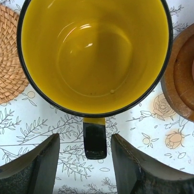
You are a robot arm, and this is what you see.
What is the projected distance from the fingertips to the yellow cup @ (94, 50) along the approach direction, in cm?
5.7 centimetres

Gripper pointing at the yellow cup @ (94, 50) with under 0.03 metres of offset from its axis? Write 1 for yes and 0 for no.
0

